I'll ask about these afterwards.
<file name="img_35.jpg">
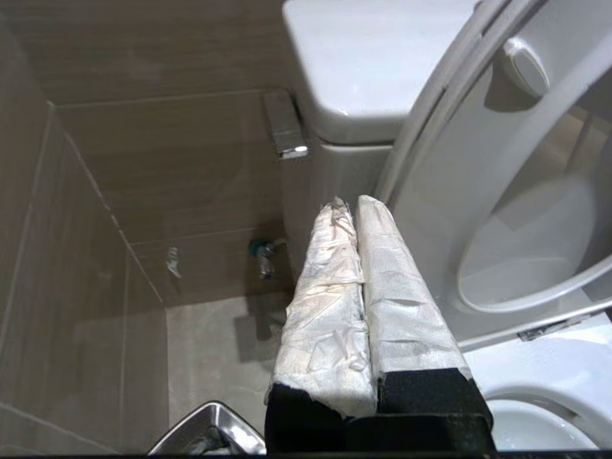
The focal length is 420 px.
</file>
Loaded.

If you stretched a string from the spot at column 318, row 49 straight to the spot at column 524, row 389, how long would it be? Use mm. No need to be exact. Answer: 427
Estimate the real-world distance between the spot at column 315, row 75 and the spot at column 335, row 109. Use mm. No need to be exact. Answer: 34
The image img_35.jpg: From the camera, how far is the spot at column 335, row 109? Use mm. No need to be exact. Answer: 268
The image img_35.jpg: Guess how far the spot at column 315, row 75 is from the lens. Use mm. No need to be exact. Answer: 285
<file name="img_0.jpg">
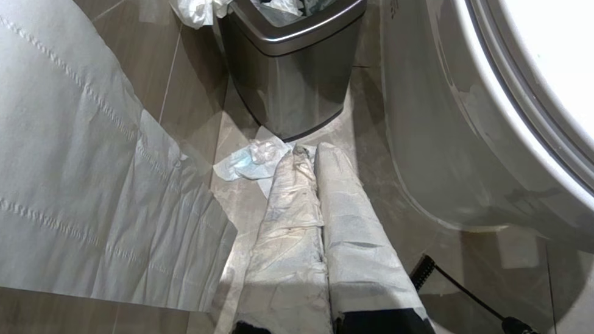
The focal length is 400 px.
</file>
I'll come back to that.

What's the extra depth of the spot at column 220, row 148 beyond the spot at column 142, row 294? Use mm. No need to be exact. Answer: 580
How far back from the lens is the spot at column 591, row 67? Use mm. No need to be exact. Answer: 316
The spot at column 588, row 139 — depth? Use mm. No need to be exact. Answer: 297
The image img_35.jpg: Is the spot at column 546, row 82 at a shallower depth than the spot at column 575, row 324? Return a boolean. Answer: true
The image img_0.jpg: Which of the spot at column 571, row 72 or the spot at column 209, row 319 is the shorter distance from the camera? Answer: spot at column 571, row 72
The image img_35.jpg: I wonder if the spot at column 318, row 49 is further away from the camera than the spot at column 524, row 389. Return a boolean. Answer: false
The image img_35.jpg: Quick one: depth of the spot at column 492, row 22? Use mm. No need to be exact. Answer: 233
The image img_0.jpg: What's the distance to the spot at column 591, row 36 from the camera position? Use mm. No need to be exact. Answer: 325
